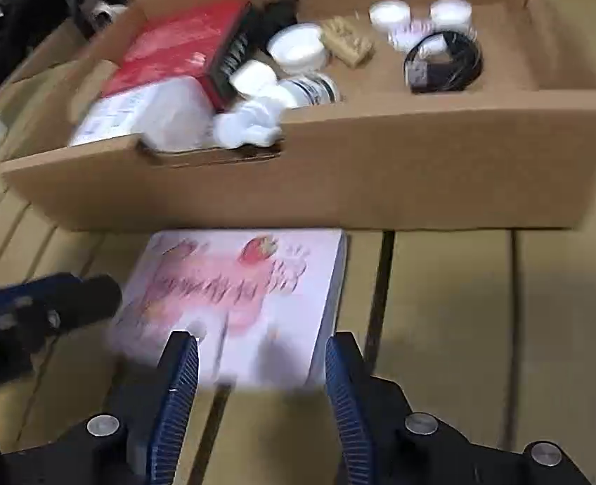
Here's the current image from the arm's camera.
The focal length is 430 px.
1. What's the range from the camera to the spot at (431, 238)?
7.2 in
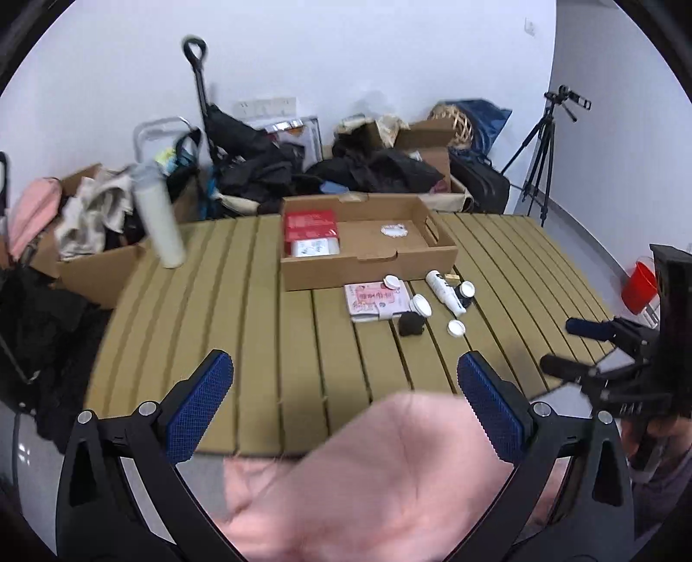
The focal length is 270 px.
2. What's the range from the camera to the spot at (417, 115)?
37.5 in
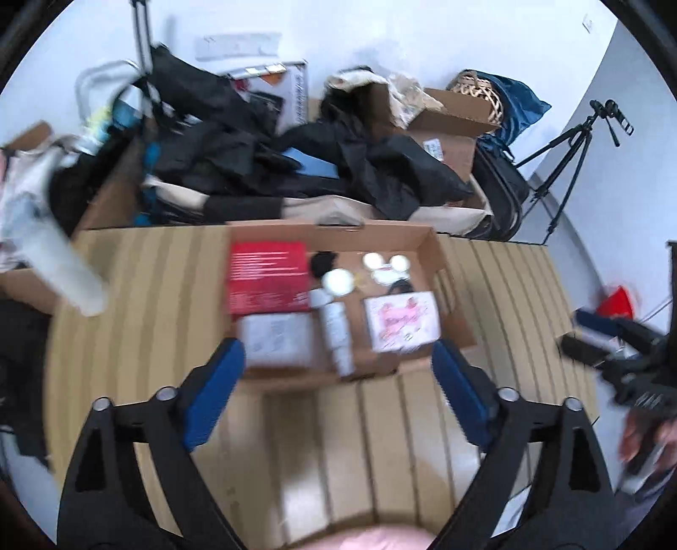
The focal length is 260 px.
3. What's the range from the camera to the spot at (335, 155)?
23.3 in
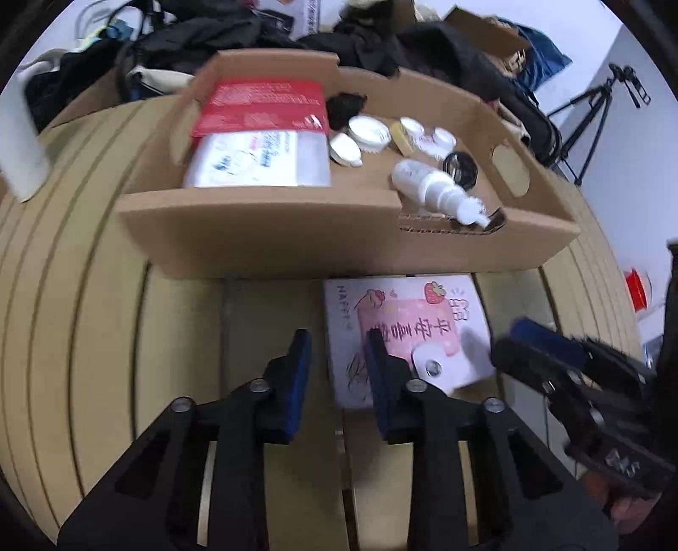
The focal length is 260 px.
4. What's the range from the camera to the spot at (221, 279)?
5.6 in
